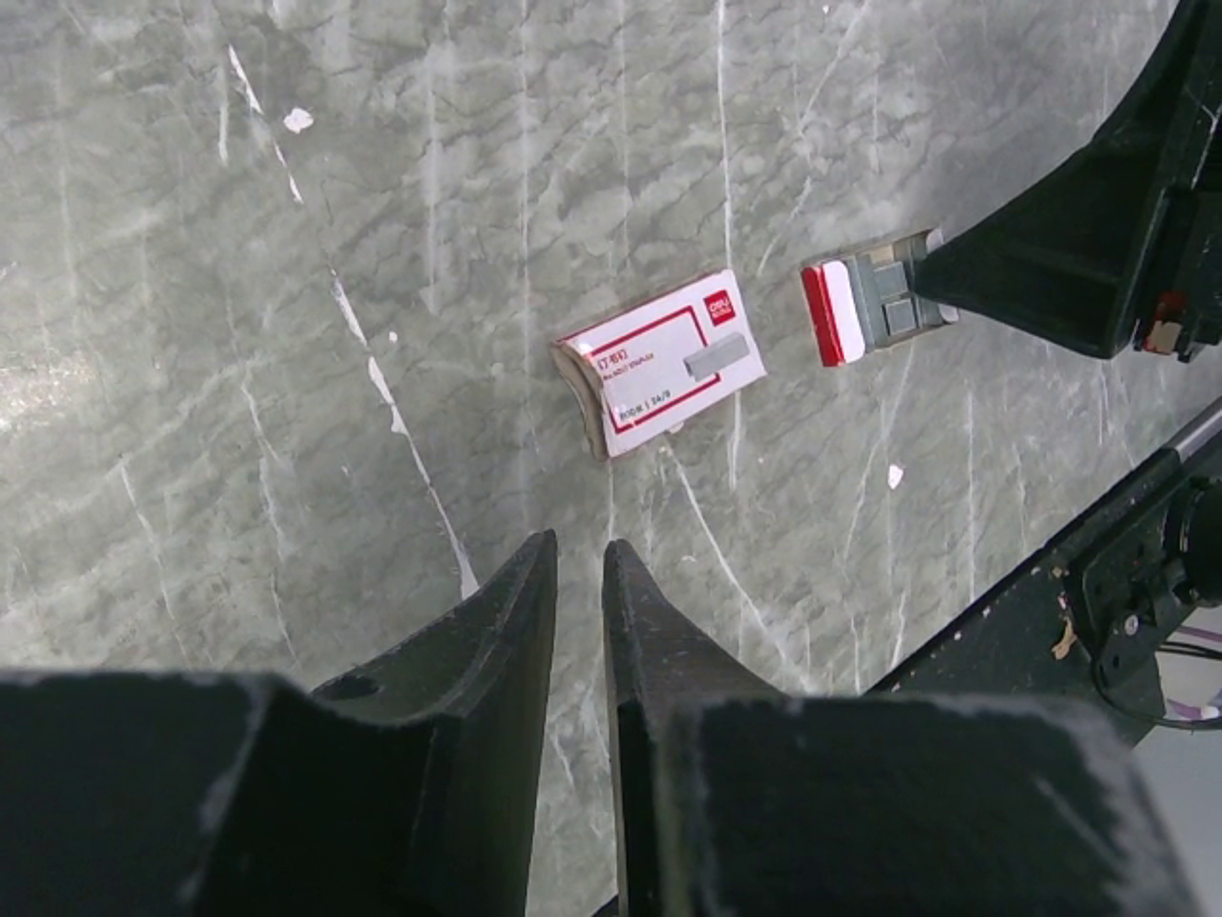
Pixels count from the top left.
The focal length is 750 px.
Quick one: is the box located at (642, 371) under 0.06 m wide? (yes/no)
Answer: Yes.
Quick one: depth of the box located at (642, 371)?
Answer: 23.3 cm.
